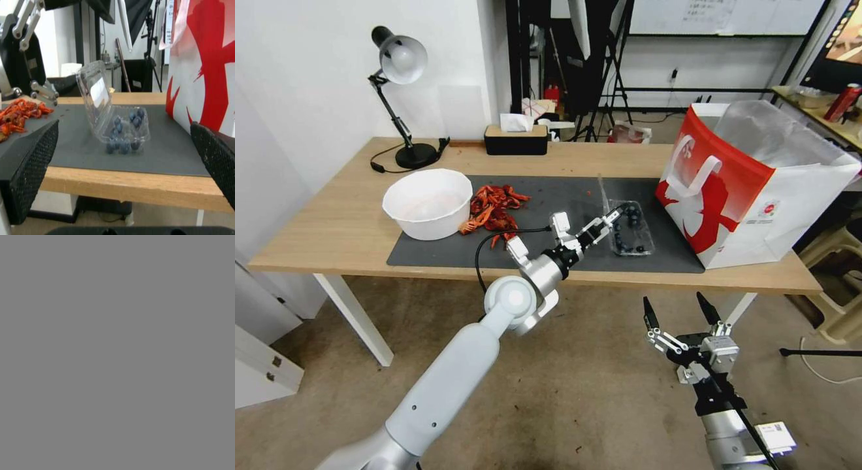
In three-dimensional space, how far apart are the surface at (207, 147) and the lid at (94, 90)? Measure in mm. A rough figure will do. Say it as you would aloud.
Two hundred sixty-three millimetres.
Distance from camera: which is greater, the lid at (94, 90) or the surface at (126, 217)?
The surface at (126, 217).
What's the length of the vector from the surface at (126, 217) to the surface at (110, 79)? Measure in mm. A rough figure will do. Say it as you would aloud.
One thousand one hundred sixty-six millimetres.
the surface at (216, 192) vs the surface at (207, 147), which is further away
The surface at (216, 192).
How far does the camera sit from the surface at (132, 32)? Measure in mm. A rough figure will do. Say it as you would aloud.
One thousand three hundred eighteen millimetres.
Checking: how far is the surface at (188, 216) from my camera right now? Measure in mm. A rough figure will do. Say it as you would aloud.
One thousand two hundred twenty millimetres.
